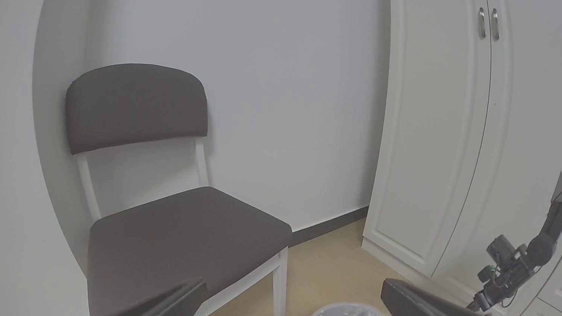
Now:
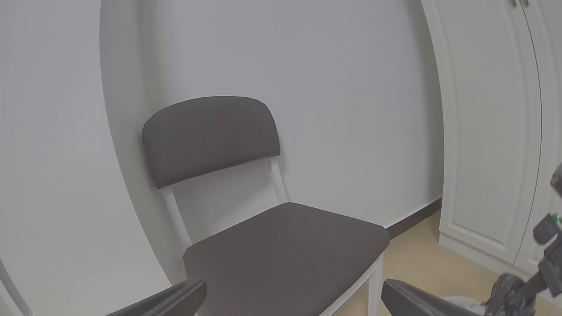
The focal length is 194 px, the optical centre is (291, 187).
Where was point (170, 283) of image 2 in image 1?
[74, 255]
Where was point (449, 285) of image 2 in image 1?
[364, 288]
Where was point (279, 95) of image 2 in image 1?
[219, 75]
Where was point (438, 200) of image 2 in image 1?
[365, 207]
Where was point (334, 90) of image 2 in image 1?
[278, 81]
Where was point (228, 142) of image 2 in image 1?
[152, 114]
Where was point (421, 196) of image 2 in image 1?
[351, 201]
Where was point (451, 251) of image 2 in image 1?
[371, 256]
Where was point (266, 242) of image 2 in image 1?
[170, 223]
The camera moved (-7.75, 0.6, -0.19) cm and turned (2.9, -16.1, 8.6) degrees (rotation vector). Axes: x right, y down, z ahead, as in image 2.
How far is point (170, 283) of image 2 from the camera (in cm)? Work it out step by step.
In image 1: (74, 255)
Lens distortion: too large to triangulate
Depth by eye ≈ 36.3 cm
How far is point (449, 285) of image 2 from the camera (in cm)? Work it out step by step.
In image 1: (364, 288)
Lens distortion: too large to triangulate
Depth by eye ≈ 60.9 cm
